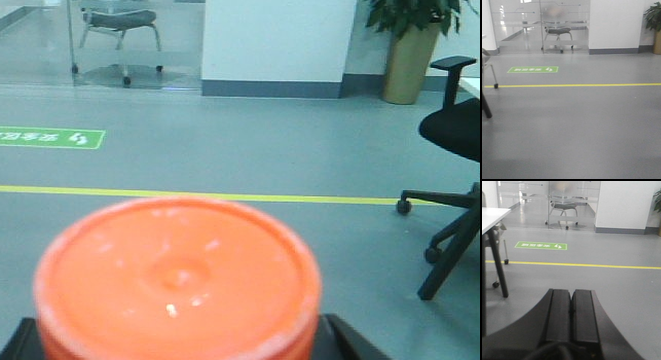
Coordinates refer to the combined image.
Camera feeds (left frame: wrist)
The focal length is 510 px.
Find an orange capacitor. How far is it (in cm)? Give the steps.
Position in the image: (177, 320)
Opposite edges: (40, 335), (313, 335)
Span in the image = 313 - 40 = 273 px
True span ≈ 4.1 cm
Depth = focal length × true span / span in the image = 510 × 4.1 / 273 = 7.7 cm
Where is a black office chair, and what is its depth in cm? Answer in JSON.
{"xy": [461, 146], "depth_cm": 167.8}
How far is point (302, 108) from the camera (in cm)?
349.1
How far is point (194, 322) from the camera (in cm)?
7.4
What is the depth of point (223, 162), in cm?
272.2
